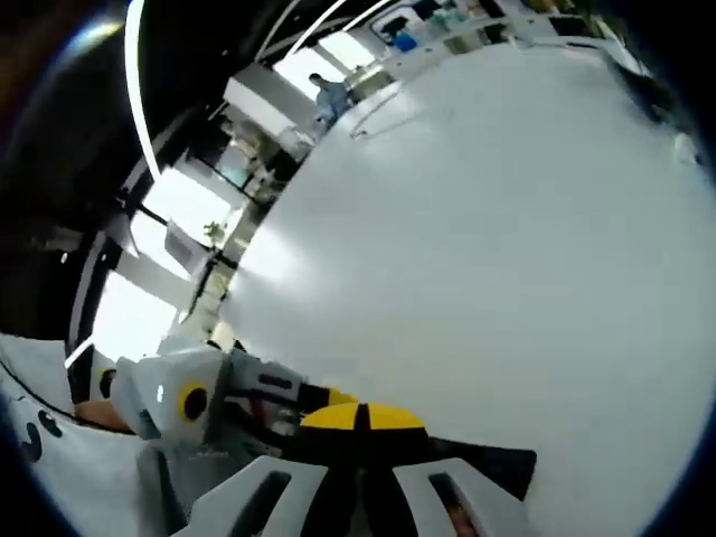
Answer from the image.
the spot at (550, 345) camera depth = 114 millimeters
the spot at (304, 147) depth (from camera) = 3109 millimeters
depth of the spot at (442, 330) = 178 millimeters
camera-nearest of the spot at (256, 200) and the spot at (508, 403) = The spot at (508, 403)
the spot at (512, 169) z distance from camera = 187 millimeters
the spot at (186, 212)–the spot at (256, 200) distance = 2243 millimeters
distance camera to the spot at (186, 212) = 3055 millimeters
